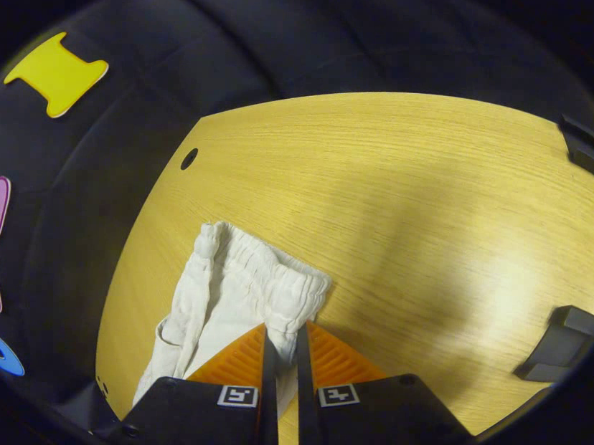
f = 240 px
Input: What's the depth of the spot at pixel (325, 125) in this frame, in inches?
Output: Approx. 8.3 in
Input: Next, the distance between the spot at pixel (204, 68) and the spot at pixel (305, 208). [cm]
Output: Approx. 52.3 cm
